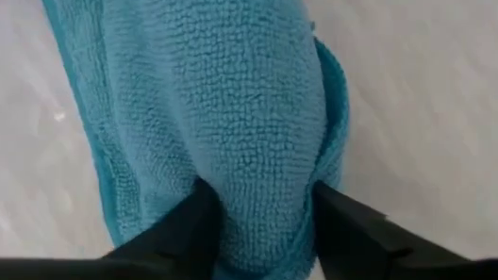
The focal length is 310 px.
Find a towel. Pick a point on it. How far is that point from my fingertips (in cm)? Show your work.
Where the fingertips would meet: pixel (265, 200), depth ≈ 11.0 cm
Towel: pixel (208, 84), depth ≈ 8.6 cm
Ahead = object depth − fingertip depth = 8.6 − 11.0 = -2.4 cm
Right of the fingertips ≈ -1.8 cm
Down from the fingertips ≈ -3.7 cm
Straight-line distance = √(ahead² + right² + down²) = √((-2.4)² + (-1.8)² + (-3.7)²) = 4.8 cm
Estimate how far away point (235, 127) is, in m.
0.086
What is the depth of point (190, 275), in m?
0.065
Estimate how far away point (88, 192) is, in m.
0.117
